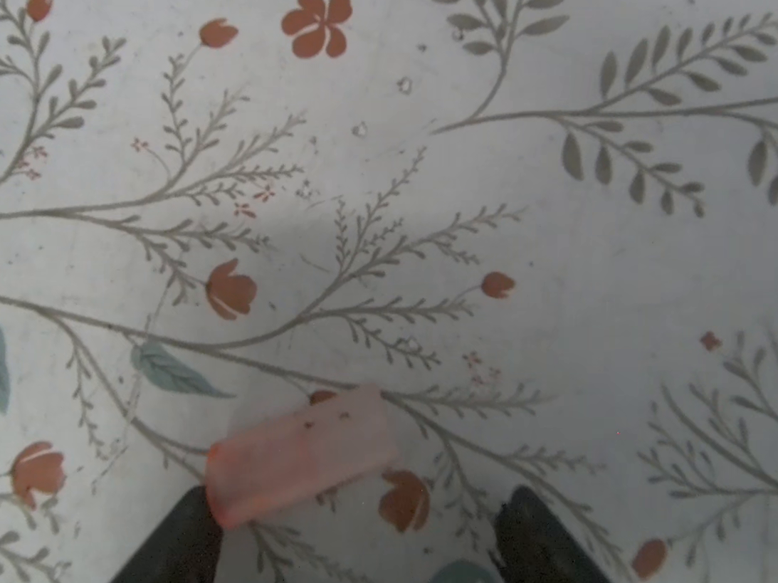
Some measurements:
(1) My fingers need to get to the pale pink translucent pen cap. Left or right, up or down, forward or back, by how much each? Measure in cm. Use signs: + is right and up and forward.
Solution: (-0.9, 0.6, 1.0)
